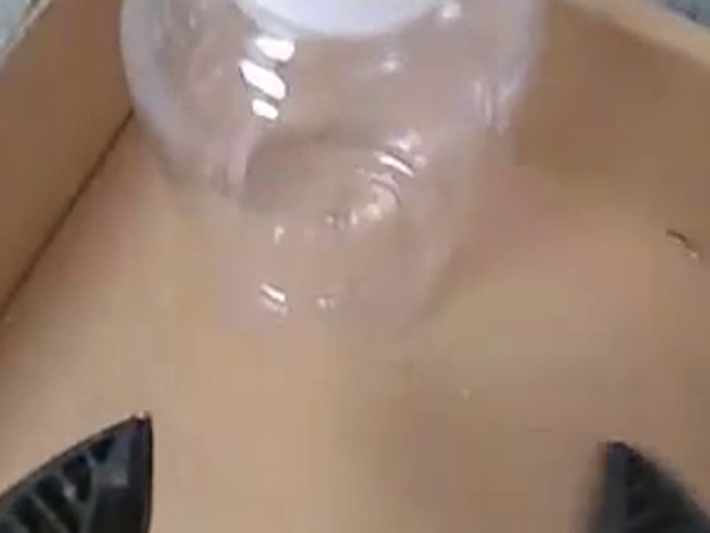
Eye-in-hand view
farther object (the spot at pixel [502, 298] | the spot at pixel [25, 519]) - the spot at pixel [502, 298]
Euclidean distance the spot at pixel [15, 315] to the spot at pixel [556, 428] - 0.098 m
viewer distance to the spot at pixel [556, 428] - 0.195 m
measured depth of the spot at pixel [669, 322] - 0.201 m
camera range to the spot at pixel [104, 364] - 0.195 m
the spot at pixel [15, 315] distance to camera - 0.196 m
